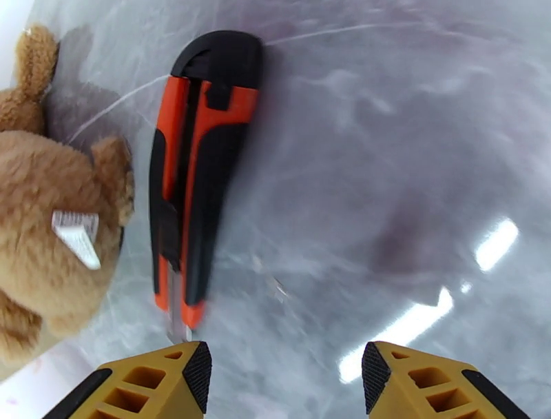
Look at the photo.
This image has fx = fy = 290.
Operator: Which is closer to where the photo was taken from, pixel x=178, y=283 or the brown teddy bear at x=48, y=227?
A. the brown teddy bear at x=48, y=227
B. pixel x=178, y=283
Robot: A
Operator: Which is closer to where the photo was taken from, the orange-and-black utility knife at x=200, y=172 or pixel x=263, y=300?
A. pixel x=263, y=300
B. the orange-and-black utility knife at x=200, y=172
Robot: B
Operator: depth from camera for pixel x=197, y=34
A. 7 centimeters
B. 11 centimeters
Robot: B
